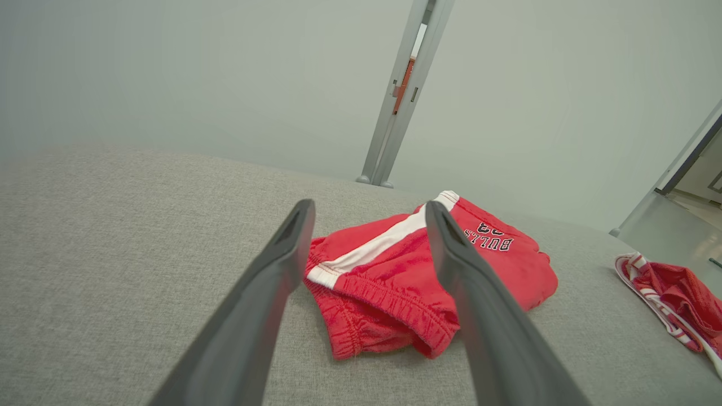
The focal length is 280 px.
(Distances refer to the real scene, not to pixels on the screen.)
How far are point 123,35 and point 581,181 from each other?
1.289 m

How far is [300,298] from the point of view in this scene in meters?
0.224

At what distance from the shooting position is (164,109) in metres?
0.626

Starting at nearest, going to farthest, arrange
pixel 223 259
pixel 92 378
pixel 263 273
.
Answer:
pixel 263 273
pixel 92 378
pixel 223 259

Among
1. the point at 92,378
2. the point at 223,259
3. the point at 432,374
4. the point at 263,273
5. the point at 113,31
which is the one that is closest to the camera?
the point at 263,273

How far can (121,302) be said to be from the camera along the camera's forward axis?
0.184m

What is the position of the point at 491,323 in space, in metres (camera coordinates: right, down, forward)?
(0.029, 0.030, 0.062)

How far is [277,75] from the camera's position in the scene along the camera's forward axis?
62.1 cm

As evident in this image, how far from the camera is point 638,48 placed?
0.677 metres

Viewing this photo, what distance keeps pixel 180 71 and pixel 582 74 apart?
0.979m

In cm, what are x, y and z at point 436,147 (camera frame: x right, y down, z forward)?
(20.4, -12.3, 75.5)

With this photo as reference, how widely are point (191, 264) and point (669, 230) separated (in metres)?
3.375

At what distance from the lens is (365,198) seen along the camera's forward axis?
15.76 inches

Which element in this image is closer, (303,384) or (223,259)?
(303,384)

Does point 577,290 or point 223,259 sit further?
point 577,290

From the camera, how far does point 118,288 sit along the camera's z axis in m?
0.191

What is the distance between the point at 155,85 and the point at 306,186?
49.6 cm

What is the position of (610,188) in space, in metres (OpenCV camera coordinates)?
(0.841, -0.014, 0.907)

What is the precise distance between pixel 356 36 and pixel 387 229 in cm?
50.2

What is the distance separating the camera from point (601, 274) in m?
0.397

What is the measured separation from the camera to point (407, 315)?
0.596 ft

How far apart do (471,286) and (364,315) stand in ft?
0.454

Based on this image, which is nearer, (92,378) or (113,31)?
(92,378)
